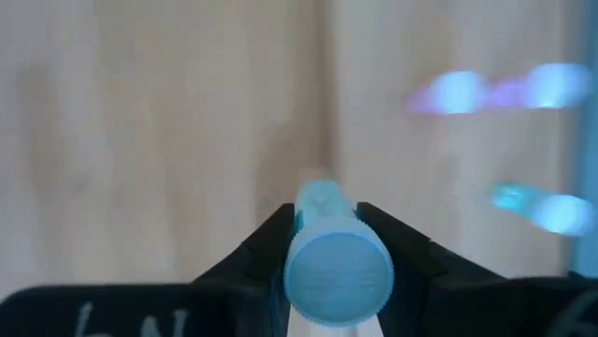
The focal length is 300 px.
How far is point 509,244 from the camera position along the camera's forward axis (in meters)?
0.258

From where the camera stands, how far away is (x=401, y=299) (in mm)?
70

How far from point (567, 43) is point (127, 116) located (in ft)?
1.294

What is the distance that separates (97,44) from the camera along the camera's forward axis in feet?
0.972

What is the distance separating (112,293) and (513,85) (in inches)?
10.28

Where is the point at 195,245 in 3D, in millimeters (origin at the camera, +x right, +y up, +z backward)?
(-109, -85, -319)

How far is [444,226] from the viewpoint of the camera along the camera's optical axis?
0.845 ft

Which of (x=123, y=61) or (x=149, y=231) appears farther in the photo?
(x=149, y=231)

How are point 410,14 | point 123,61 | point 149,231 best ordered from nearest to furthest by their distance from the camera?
point 410,14 → point 123,61 → point 149,231

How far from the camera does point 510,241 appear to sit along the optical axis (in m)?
0.257

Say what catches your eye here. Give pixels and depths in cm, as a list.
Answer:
- blue-green bottle [338, 267]: 7.1 cm

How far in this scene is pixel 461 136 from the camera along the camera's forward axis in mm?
248

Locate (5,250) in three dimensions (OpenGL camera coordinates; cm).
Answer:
(-32.2, -9.3, -32.7)

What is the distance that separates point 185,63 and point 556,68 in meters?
0.295

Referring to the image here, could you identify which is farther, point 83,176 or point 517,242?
point 83,176

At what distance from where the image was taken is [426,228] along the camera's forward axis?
0.848ft

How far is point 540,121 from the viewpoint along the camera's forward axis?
24.3cm

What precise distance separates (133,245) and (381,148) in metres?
0.275
